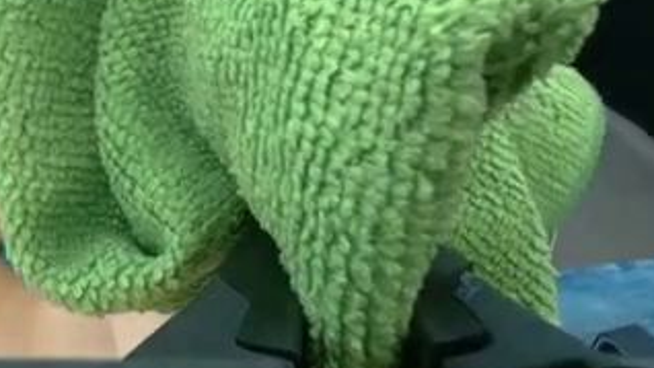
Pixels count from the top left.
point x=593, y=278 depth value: 752 millimeters
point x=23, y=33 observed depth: 95 millimeters
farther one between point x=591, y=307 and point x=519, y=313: point x=591, y=307
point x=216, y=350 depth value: 61 millimeters
